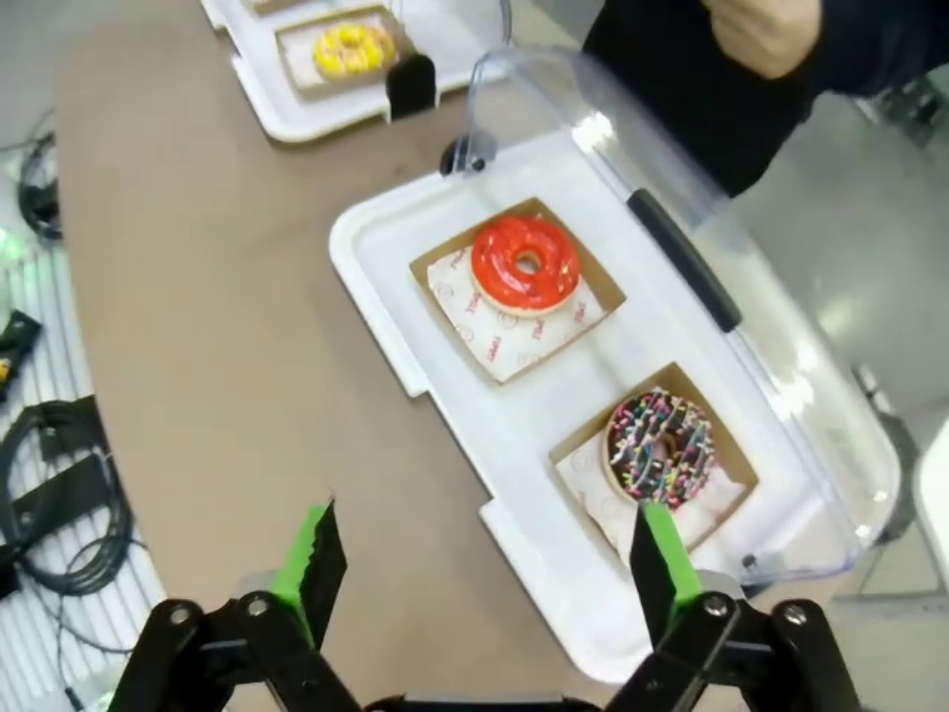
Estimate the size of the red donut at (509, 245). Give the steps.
Actual size ≈ 9.1 cm
Edges: (472, 266), (579, 266)
Size in the image = 579 − 472 = 107 px
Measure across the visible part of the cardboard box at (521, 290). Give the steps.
Actual size ≈ 13.0 cm
Edges: (475, 226), (562, 348)
Size in the image = √((562 − 475)² + (348 − 226)²) = 150 px
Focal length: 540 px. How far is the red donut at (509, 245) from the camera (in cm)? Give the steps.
Depth = focal length × actual size / size in the image = 540 × 9.1 / 107 = 45.9 cm
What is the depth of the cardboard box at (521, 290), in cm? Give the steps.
Depth = focal length × actual size / size in the image = 540 × 13.0 / 150 = 46.8 cm
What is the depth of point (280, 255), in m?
0.461
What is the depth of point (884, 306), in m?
1.715
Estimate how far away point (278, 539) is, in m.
0.380
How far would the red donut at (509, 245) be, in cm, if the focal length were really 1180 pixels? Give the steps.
Depth = focal length × actual size / size in the image = 1180 × 9.1 / 107 = 100.4 cm
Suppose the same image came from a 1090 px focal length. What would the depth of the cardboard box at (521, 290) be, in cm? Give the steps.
Depth = focal length × actual size / size in the image = 1090 × 13.0 / 150 = 94.5 cm
